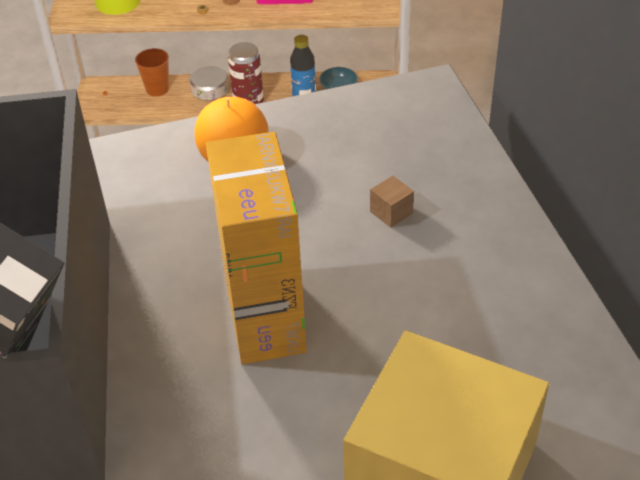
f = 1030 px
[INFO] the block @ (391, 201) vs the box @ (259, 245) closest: The box
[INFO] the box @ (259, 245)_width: 6.1 cm
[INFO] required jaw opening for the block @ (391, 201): 4.6 cm
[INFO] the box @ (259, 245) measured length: 19.9 cm
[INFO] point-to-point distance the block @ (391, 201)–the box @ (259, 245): 23.3 cm
